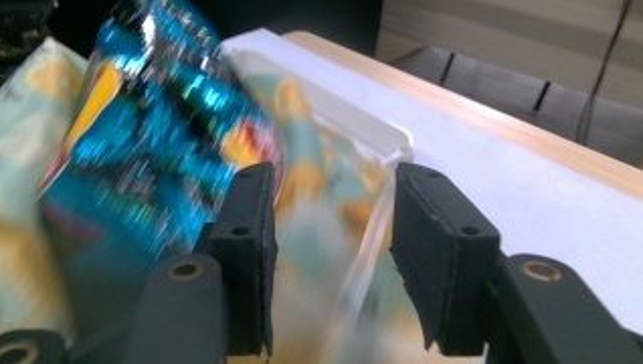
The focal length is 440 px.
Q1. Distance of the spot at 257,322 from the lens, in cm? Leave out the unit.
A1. 7.5

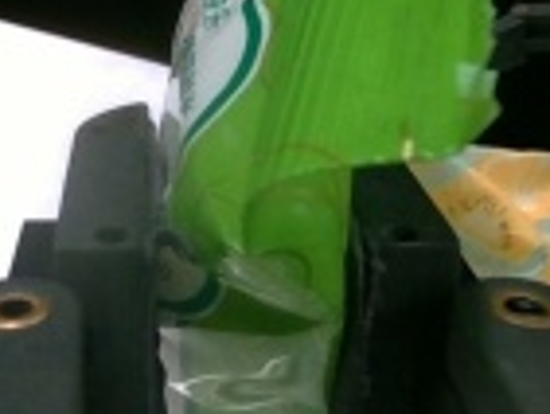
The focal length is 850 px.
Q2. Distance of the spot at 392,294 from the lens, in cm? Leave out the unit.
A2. 8.1

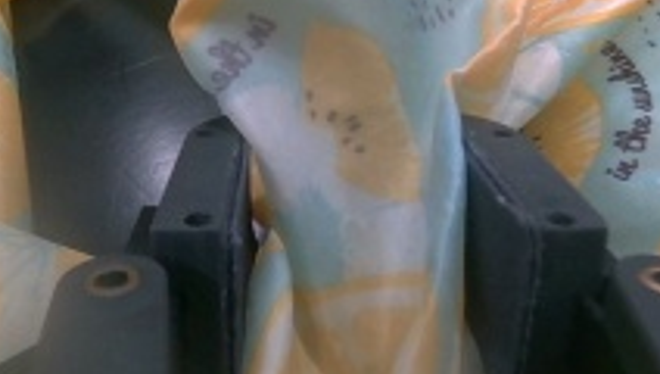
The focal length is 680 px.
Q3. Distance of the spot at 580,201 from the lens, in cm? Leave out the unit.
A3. 8.4

